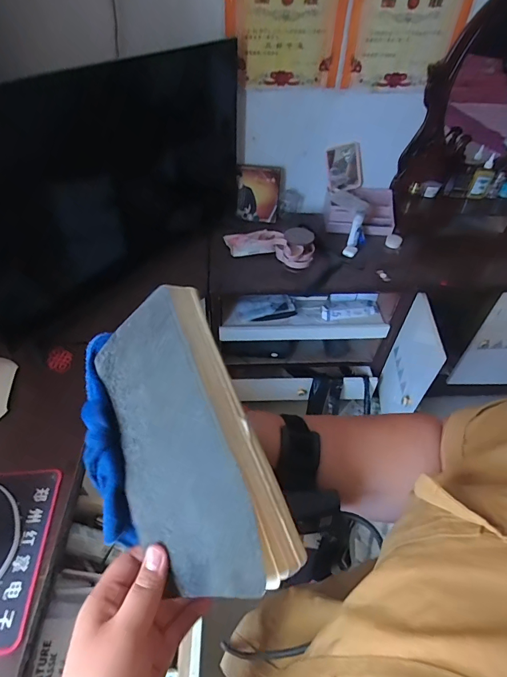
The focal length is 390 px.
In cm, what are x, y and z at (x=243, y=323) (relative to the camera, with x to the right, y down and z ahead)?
(-3.6, -5.3, 140.2)

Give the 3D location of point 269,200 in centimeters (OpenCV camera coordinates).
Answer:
(5.9, -51.9, 145.0)

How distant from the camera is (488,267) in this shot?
1.595 metres

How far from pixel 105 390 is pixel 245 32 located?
3.871ft

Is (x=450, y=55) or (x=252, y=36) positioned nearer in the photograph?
(x=252, y=36)

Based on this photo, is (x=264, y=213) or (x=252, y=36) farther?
(x=264, y=213)

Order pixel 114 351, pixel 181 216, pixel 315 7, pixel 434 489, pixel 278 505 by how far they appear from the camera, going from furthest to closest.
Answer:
pixel 181 216 > pixel 315 7 > pixel 114 351 > pixel 278 505 > pixel 434 489

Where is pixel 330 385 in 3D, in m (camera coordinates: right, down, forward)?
(0.307, 0.184, 1.528)

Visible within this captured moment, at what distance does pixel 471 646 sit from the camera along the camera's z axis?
161mm

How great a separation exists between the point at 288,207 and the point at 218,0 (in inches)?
25.17

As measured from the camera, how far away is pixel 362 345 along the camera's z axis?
1.480 m

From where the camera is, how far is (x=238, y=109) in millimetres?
1237

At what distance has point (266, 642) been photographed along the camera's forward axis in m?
0.342

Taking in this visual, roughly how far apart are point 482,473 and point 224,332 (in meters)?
1.160

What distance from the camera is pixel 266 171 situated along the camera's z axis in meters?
1.386

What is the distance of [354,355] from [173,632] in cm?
132.0

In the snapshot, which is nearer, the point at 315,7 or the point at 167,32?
the point at 315,7

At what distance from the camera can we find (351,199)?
1456 mm

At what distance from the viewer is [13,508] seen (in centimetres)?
72.8

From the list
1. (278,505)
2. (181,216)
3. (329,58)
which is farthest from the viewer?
(181,216)

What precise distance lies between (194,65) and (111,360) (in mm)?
1151

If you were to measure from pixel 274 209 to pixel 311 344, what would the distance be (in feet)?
1.749

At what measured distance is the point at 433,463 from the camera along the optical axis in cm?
35.5
